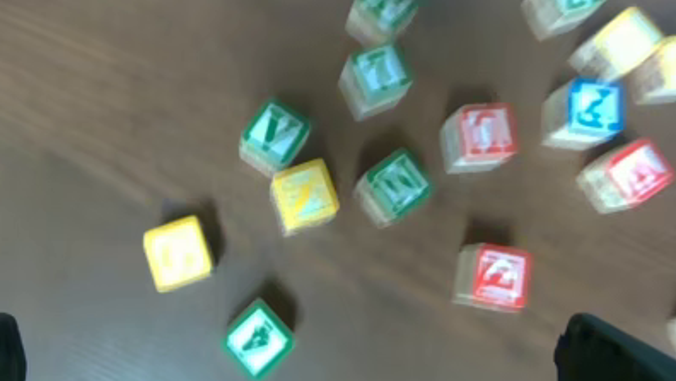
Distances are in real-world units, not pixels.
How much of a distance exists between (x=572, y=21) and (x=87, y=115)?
0.317 meters

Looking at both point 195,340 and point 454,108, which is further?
point 454,108

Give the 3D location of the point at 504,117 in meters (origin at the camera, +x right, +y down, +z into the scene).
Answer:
(0.096, -0.043, 0.332)

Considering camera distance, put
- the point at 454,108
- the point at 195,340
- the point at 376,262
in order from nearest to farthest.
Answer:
1. the point at 195,340
2. the point at 376,262
3. the point at 454,108

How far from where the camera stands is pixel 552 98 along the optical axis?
1.183 ft

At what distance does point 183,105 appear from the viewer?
1.102 feet

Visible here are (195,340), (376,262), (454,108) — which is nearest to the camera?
(195,340)

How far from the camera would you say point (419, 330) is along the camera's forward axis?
0.335 m

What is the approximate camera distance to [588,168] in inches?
14.20

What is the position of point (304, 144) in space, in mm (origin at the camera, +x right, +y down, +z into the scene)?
(-21, -29, 343)

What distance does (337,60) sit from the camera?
355 mm

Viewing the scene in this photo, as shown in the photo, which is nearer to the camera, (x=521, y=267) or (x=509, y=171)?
(x=521, y=267)

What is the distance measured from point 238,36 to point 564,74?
21.6cm

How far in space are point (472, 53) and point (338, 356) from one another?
209mm

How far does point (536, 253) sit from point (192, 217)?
0.208 m

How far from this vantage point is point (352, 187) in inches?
13.50

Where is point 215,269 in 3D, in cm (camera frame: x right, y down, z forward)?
(-7.2, 4.6, 32.3)

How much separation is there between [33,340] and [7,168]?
0.102 meters

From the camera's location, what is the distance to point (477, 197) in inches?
13.92

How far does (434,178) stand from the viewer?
35.2 centimetres

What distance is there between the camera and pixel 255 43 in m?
0.349

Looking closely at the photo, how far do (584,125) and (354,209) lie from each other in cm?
14.4

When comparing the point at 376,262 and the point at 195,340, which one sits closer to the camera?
the point at 195,340
